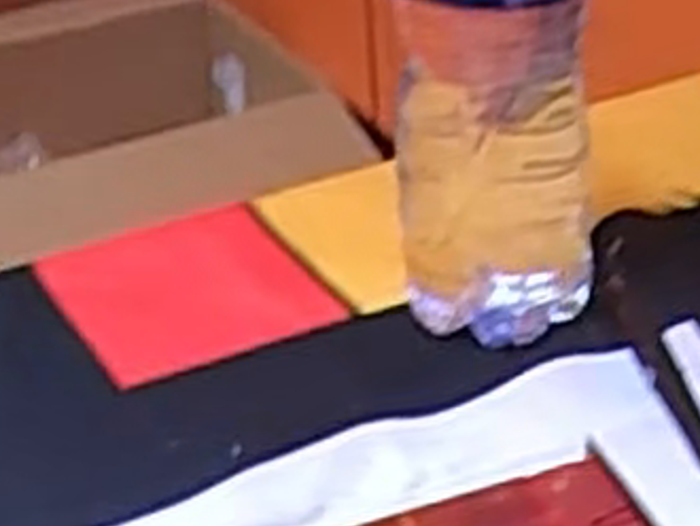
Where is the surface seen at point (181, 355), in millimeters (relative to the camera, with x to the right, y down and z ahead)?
(-57, 31, 574)

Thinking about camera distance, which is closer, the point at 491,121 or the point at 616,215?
the point at 491,121

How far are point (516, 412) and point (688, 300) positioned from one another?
0.304ft

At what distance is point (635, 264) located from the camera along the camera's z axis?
0.593 metres

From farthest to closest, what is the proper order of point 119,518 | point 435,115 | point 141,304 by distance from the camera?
point 141,304 > point 435,115 > point 119,518

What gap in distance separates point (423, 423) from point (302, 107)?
2.224 ft

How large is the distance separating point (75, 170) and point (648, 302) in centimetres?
69.7

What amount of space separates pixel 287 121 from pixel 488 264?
2.104 feet

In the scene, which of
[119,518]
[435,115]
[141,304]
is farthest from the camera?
[141,304]

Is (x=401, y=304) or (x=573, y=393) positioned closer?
(x=573, y=393)

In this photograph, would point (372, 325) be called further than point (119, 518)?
Yes

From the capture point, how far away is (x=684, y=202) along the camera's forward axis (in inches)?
25.51

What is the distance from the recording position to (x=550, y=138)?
0.528 m

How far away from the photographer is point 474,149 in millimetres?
531

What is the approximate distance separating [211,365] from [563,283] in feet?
0.400

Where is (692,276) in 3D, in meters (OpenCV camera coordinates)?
(0.121, 0.005, 0.590)

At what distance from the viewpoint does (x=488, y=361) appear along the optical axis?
552 mm

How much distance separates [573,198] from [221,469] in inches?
5.74

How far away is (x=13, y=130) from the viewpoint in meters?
1.337

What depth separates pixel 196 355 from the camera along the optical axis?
1.888 ft

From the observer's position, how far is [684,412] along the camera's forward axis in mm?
525

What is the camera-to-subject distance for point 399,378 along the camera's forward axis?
1.802 feet

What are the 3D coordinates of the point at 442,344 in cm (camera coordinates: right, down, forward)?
(3.2, 2.8, 57.5)
